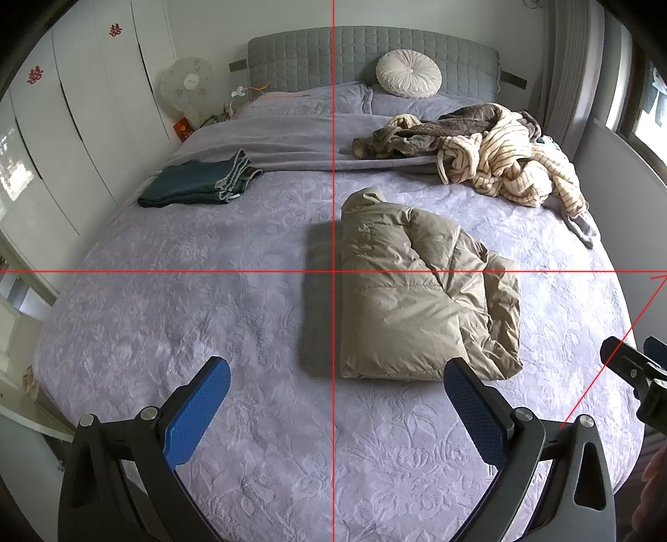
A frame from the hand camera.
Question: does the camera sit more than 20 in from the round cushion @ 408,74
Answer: yes

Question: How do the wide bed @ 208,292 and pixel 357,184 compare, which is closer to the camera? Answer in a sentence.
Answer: The wide bed @ 208,292 is nearer.

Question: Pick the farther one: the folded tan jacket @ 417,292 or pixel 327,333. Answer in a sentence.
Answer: Pixel 327,333 is farther.

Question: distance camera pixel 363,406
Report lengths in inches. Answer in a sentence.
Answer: It's roughly 14.0 in from the lens.

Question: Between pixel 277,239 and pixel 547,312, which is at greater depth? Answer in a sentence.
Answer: Pixel 277,239 is more distant.

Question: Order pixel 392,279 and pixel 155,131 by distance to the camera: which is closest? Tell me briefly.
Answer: Looks like pixel 392,279.

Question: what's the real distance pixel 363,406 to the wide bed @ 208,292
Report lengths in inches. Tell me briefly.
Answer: Straight line: 14.8 in.

